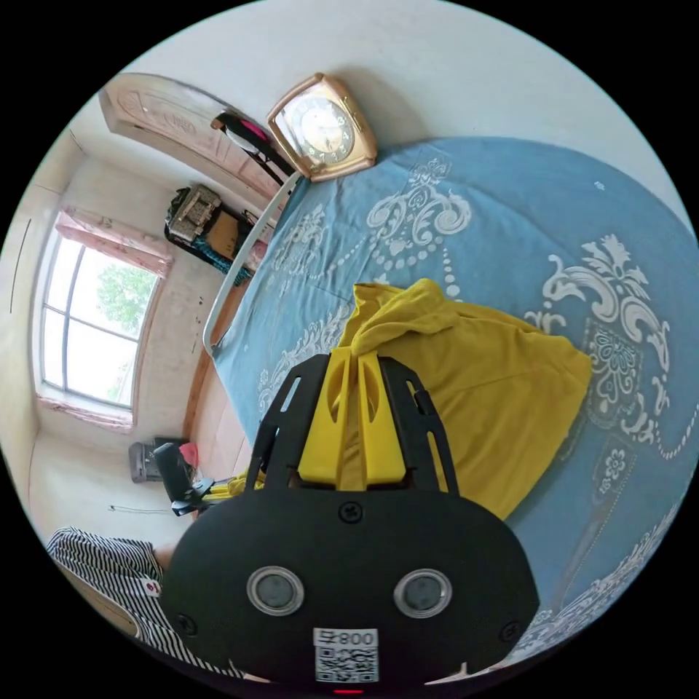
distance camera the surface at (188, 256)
2.44 m.
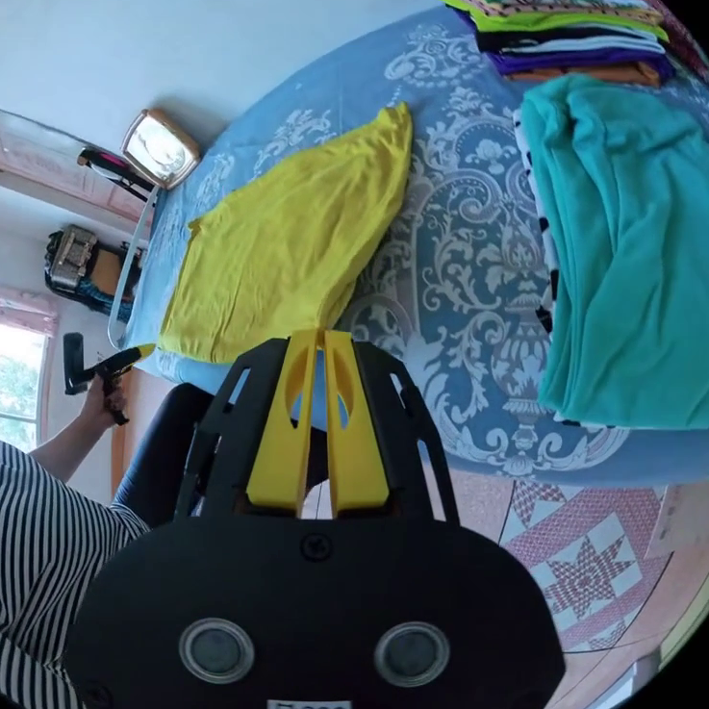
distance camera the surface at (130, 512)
0.45 m.
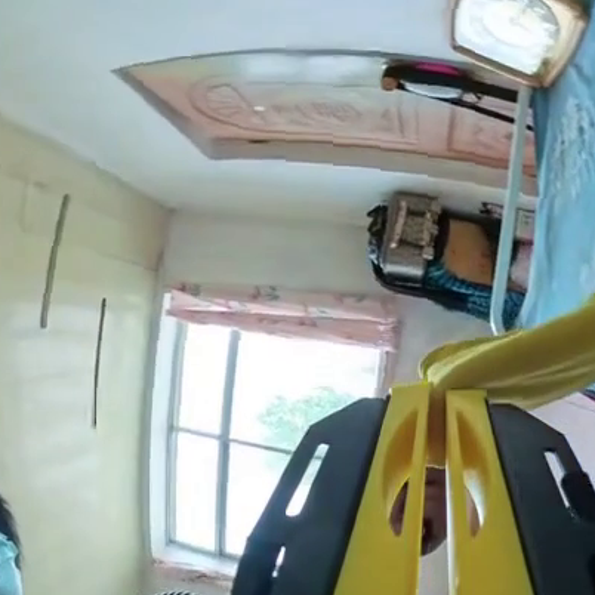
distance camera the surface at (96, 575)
3.82 m.
